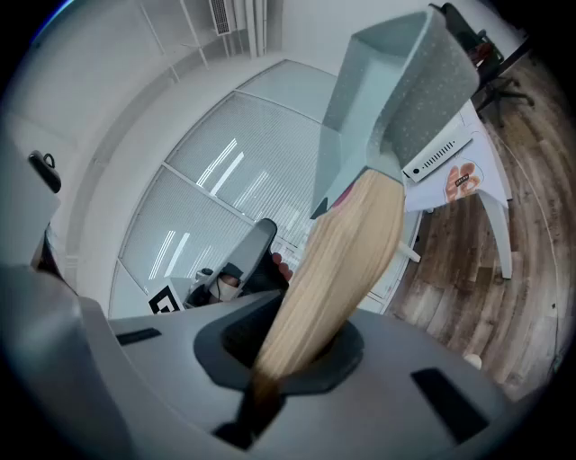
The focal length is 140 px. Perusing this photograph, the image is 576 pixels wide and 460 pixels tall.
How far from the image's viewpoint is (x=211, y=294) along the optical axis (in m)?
0.13

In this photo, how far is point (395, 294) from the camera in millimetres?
952

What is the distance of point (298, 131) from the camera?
3.478 feet

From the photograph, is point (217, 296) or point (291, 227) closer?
point (217, 296)

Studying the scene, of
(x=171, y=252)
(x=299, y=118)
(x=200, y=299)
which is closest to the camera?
(x=200, y=299)

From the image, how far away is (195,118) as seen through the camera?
101.9 centimetres

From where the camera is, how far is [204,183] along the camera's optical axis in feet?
3.21

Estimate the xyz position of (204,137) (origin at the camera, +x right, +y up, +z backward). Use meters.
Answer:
(-0.781, 0.852, -1.030)

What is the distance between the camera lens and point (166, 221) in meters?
0.93

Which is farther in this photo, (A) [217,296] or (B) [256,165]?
(B) [256,165]

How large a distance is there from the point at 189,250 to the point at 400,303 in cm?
179.6

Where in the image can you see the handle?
[337,260]

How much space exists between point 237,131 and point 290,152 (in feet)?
1.78

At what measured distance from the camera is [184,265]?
2.985 feet

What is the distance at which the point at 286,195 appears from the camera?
993 mm

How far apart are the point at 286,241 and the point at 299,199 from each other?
318mm

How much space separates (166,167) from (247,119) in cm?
90.2

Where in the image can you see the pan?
[405, 81]

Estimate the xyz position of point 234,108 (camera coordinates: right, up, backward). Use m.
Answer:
(-0.548, 1.237, -1.082)
